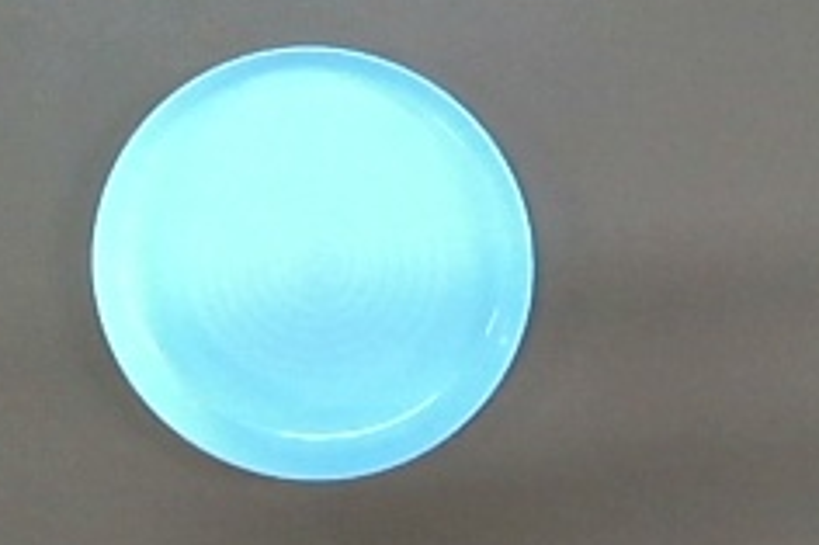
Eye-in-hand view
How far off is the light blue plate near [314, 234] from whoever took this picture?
About 57.2 centimeters.

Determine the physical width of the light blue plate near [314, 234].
About 18.4 centimeters.

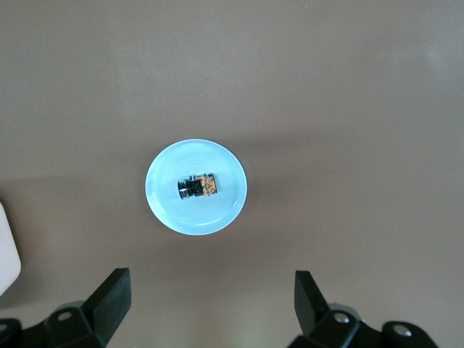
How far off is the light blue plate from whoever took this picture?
About 54.2 centimeters.

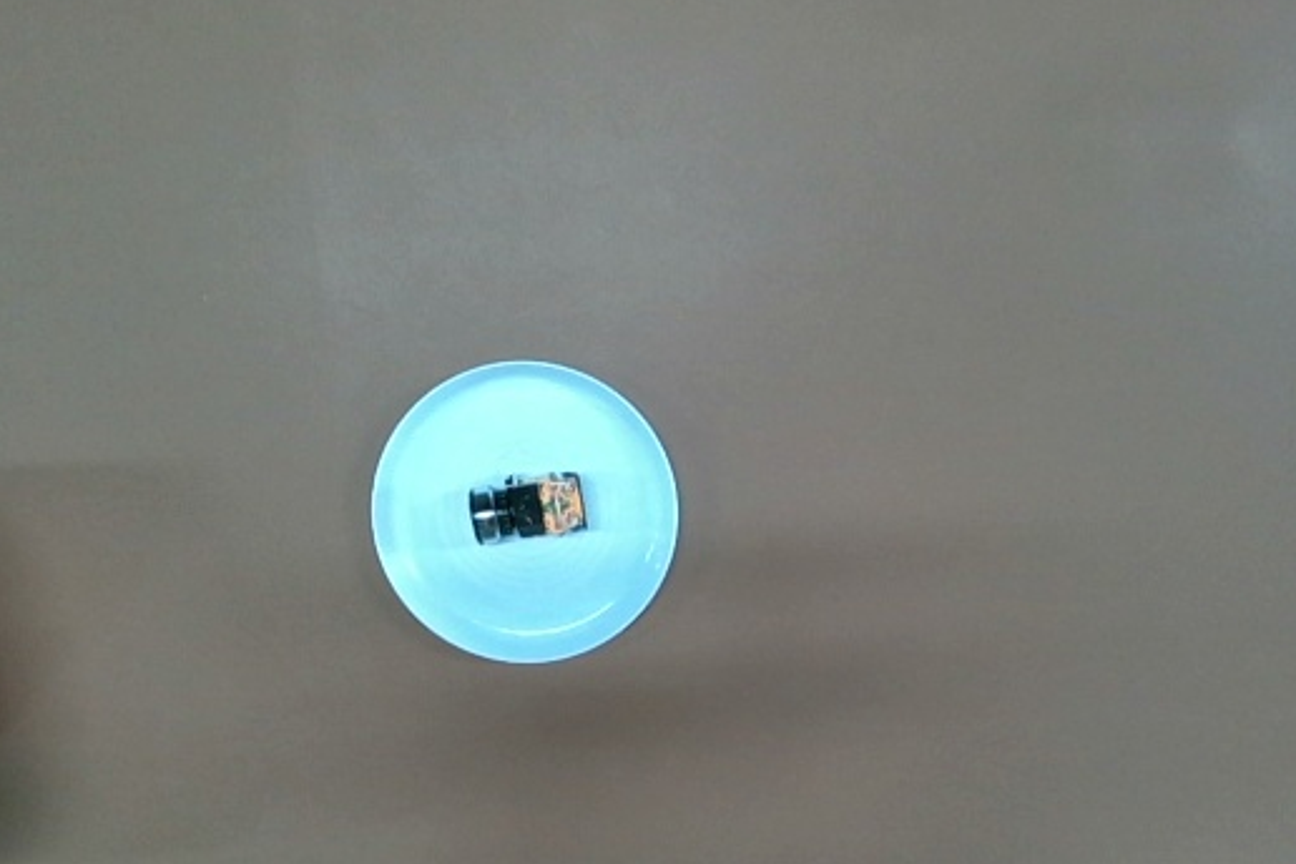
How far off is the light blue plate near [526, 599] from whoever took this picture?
About 61.2 centimeters.

